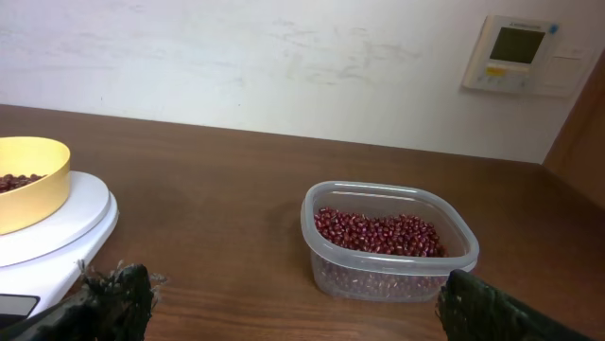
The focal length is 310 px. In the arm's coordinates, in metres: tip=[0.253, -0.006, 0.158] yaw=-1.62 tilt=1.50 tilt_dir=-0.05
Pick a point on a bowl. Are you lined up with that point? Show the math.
Bowl: pixel (32, 155)
Going straight down, the gripper lands: below the image
Offset right in the image ≈ -0.275 m
Offset up in the image ≈ 0.217 m
Image right, in the arm's axes = (cos(yaw), sin(yaw)) = (cos(-1.62), sin(-1.62)) = (-0.049, -0.999)
Image up, in the arm's axes = (-sin(yaw), cos(yaw)) = (0.999, -0.049)
Move = offset right × image right + offset up × image up = -0.275 × (-0.049, -0.999) + 0.217 × (0.999, -0.049) = (0.230, 0.264) m
New position = tip + move = (0.253, -0.006) + (0.230, 0.264) = (0.483, 0.258) m
Length of the move = √(0.230² + 0.264²) = 0.350 m
Lined up (within 0.02 m)? 0.350 ≥ 0.02, so no
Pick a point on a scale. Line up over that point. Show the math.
Scale: pixel (43, 249)
Going straight down, the gripper lands: below the image
Offset right in the image ≈ -0.209 m
Offset up in the image ≈ 0.127 m
Image right, in the arm's axes = (cos(yaw), sin(yaw)) = (cos(-1.62), sin(-1.62)) = (-0.049, -0.999)
Image up, in the arm's axes = (-sin(yaw), cos(yaw)) = (0.999, -0.049)
Move = offset right × image right + offset up × image up = -0.209 × (-0.049, -0.999) + 0.127 × (0.999, -0.049) = (0.137, 0.203) m
New position = tip + move = (0.253, -0.006) + (0.137, 0.203) = (0.390, 0.197) m
Length of the move = √(0.137² + 0.203²) = 0.245 m
Lined up already (within 0.02 m)? 0.245 ≥ 0.02, so no
